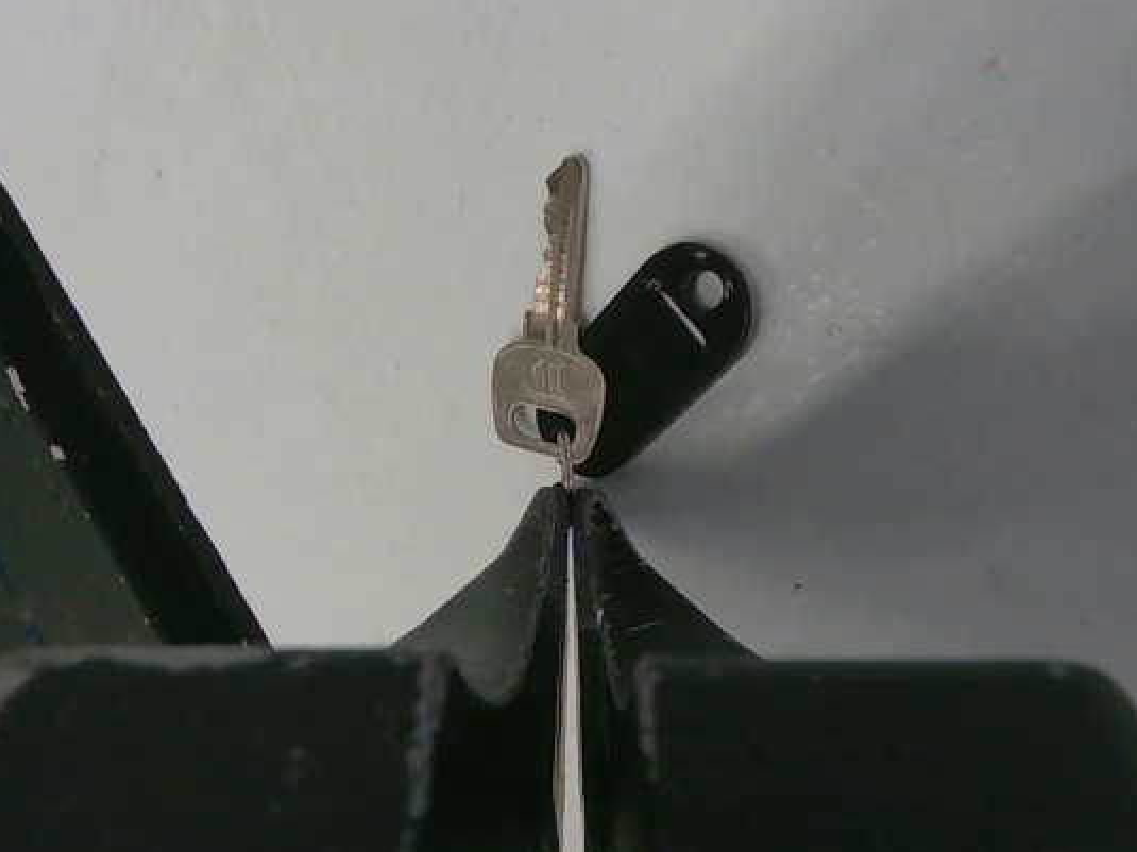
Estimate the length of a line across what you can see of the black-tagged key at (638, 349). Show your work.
Actual span ≈ 2.2 cm
Endpoints: (602, 313), (692, 403)
Span in the image = √((692 - 602)² + (403 - 313)²) = 127 px
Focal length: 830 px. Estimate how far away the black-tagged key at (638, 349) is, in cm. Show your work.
Depth = focal length × actual span / span in the image = 830 × 2.2 / 127 = 14.4 cm
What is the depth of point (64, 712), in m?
0.033
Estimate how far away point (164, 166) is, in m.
0.200
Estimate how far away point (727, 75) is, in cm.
12.8
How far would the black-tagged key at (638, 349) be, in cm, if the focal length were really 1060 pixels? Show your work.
Depth = focal length × actual span / span in the image = 1060 × 2.2 / 127 = 18.4 cm
